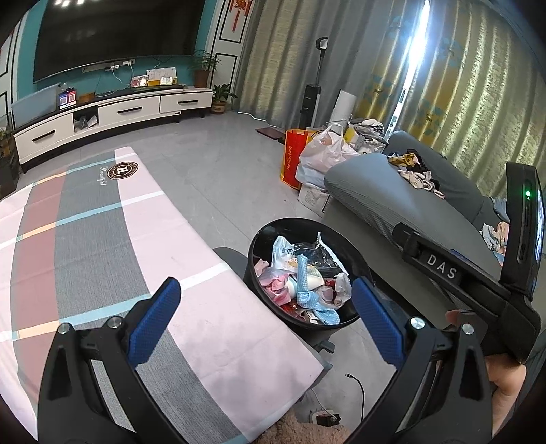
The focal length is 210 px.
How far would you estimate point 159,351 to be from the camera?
0.179 m

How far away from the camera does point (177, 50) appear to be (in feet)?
4.729

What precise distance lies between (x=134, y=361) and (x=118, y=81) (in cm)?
221.5

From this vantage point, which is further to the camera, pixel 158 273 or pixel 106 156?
pixel 106 156

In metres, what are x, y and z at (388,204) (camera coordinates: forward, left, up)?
(0.618, -0.410, 0.055)

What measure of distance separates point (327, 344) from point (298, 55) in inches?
94.09

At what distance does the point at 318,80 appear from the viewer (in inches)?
61.67

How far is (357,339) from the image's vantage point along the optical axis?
637 mm

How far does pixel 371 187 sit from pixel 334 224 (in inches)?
9.45

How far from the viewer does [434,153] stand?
1.001m

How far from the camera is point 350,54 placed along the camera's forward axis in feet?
4.389

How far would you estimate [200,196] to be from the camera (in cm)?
104.2

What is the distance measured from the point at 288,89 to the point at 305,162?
1428mm

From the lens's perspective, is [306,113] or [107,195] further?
[306,113]

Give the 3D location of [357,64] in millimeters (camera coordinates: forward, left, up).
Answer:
(1352, -817, 1393)

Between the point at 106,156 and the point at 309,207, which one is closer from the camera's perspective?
the point at 106,156

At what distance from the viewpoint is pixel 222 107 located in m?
2.203

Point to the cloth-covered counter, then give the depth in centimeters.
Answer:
(102, 239), 26.0 centimeters

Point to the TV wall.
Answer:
[113,38]
